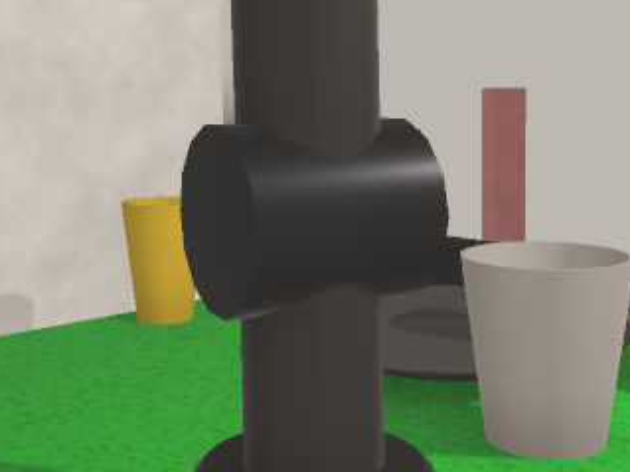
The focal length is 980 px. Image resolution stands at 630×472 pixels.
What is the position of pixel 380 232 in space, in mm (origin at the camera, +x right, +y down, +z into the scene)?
(24, -2, 368)

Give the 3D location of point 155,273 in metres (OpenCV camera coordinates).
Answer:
(-0.129, 0.030, 0.781)

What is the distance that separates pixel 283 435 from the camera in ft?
1.25

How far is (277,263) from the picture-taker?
352 mm

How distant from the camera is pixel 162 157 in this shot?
1.05 meters

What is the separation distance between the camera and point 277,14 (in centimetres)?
35.8

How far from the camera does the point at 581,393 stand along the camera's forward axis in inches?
19.49

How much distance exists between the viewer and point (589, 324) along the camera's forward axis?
48.5 centimetres

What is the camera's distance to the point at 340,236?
360mm

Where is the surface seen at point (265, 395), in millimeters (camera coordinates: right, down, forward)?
(-19, 62, 384)

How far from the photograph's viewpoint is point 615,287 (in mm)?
487

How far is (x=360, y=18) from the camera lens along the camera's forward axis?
36.6 cm
